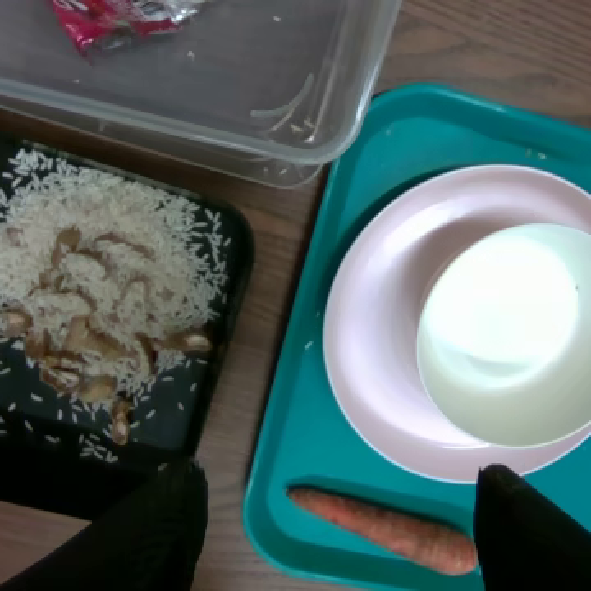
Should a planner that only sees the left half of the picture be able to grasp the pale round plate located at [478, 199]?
no
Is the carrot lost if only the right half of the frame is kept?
no
